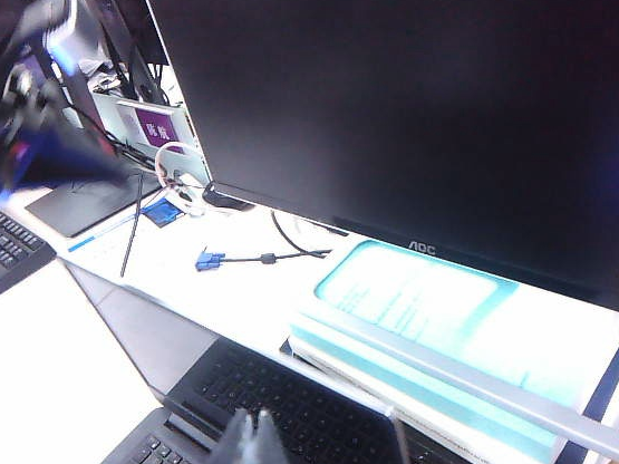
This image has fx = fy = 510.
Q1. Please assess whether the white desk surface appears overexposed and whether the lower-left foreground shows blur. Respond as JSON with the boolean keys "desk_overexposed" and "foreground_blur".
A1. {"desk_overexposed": true, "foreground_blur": true}

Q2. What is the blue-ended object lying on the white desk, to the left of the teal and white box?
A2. A cable with a blue VGA connector.

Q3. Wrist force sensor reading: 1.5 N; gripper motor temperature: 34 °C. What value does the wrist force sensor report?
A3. The wrist force sensor reports 1.5 N.

Q4. Now find how far the black AOC monitor at (410, 103) is from the spot at (103, 95). (Unit: centimeters)
A4. ~87.7 centimetres.

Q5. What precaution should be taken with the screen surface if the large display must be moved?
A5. Hold the frame; avoid pressing the screen.

